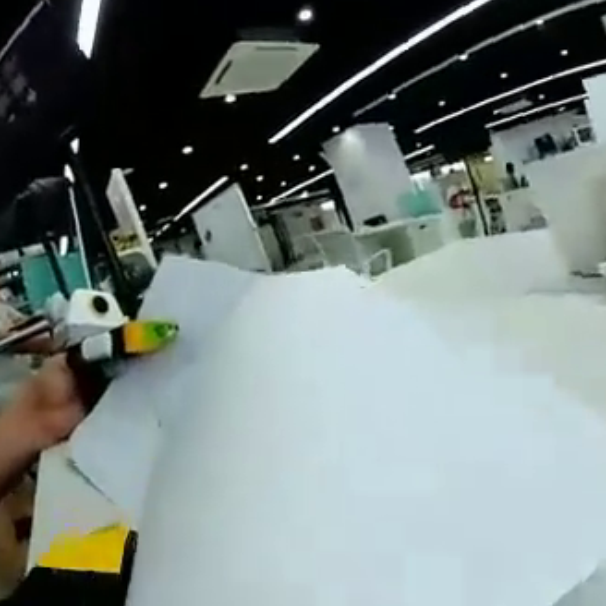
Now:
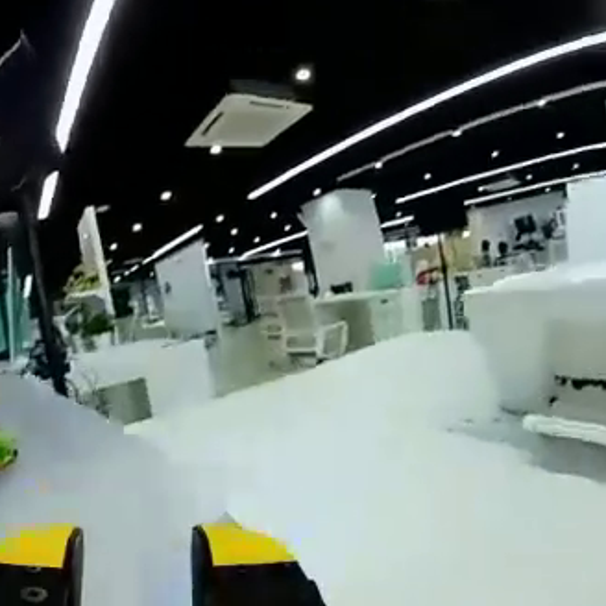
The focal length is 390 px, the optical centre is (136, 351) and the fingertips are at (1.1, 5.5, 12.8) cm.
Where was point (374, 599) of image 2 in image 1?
[574, 402]
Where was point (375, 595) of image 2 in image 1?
[573, 401]
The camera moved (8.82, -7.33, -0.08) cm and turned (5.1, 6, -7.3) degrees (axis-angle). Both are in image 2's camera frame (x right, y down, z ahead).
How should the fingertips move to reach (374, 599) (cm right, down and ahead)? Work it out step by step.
In image 1: (574, 402)
Lens distortion: too large to triangulate
Depth ≈ 16.4 cm
Right of the camera ≈ 14.1 cm
Down from the camera ≈ 14.8 cm
Offset = (right, down, depth) − fingertips = (14.1, 14.8, 16.4) − (1.1, 5.5, 12.8) = (13.0, 9.3, 3.6) cm
Between the fingers? no
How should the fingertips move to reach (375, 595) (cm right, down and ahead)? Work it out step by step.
In image 1: (573, 401)
Lens distortion: too large to triangulate
Depth ≈ 16.6 cm
Right of the camera ≈ 14.3 cm
Down from the camera ≈ 14.7 cm
Offset = (right, down, depth) − fingertips = (14.3, 14.7, 16.6) − (1.1, 5.5, 12.8) = (13.2, 9.2, 3.8) cm
Between the fingers? no
